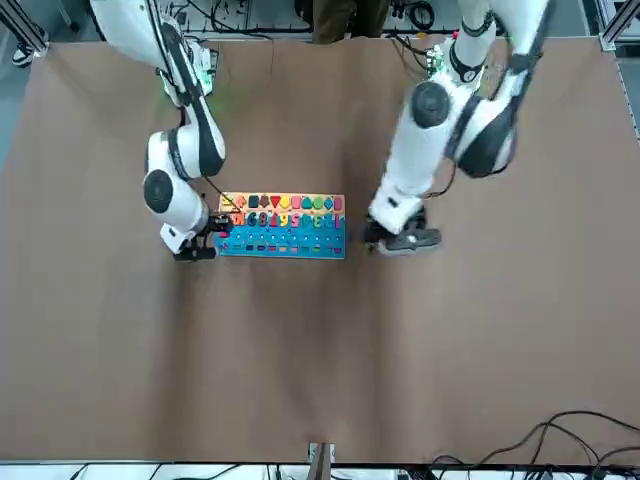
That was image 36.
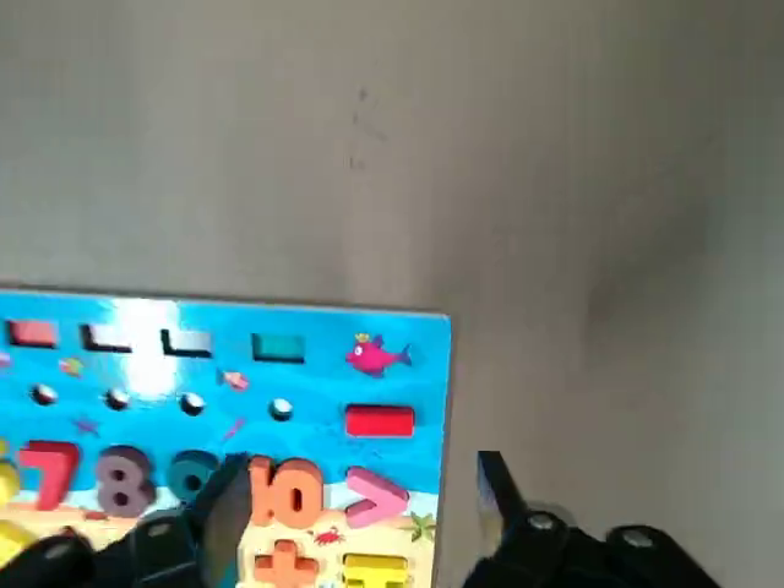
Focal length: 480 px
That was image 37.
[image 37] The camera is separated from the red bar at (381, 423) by 22.6 centimeters.
